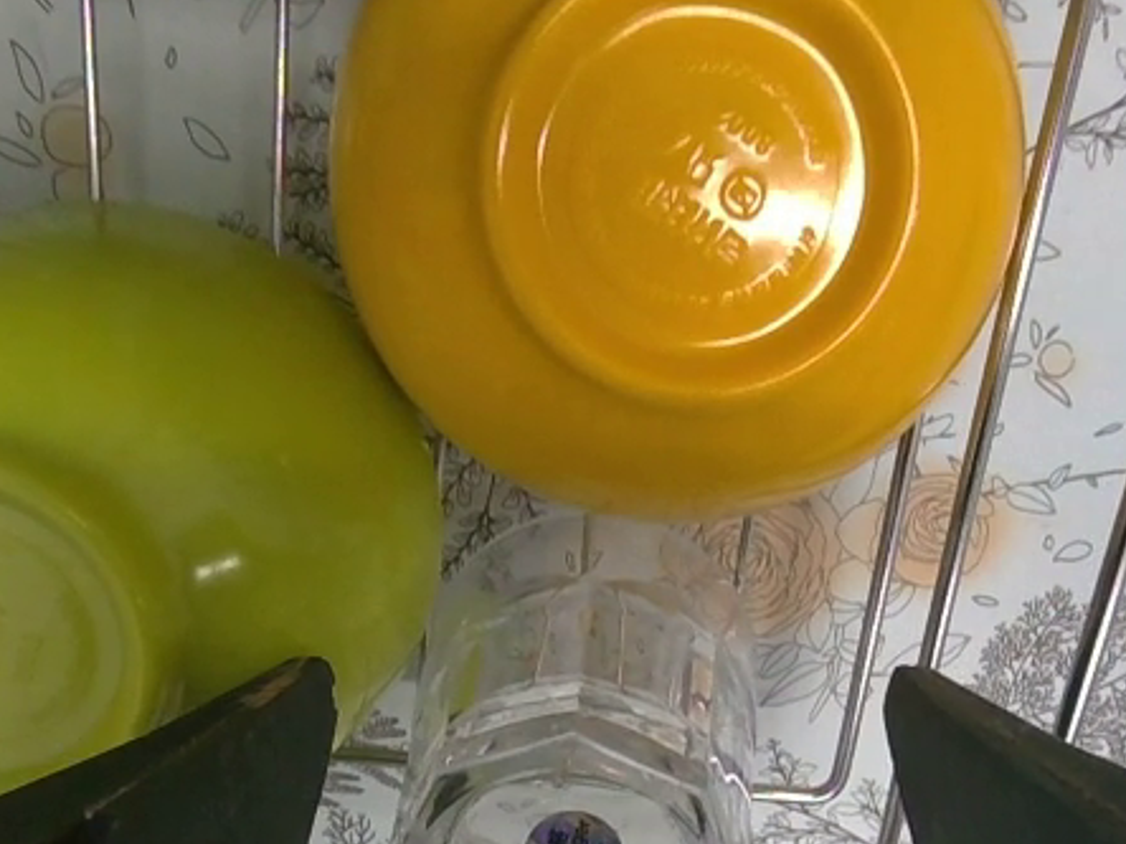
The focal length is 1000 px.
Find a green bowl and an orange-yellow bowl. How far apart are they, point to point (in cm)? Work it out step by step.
Green bowl: pixel (133, 465), depth ~ 13.1 cm
Orange-yellow bowl: pixel (678, 201), depth ~ 11.5 cm
Difference in the image plane ~ 7.7 cm
Depth difference = 13.1 - 11.5 = 1.6 cm
Distance = sqrt(difference in the image plane**2 + depth difference**2) = sqrt(7.7**2 + 1.6**2) = 7.9 cm
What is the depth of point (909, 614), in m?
0.226
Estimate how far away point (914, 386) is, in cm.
14.1
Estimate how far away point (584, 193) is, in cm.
11.4
